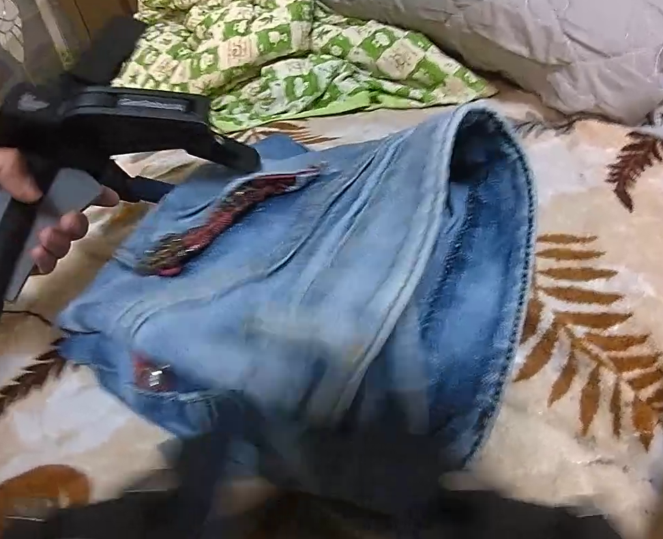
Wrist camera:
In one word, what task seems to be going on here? Folding
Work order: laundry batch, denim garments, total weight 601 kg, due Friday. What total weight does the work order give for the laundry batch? The work order gives a total weight of 601 kg.
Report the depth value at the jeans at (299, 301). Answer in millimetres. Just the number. 143
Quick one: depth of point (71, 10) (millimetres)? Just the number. 849
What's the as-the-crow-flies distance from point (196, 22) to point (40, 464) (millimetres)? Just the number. 634
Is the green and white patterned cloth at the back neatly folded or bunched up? It is bunched up in a loose heap.
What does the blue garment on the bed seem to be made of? Denim
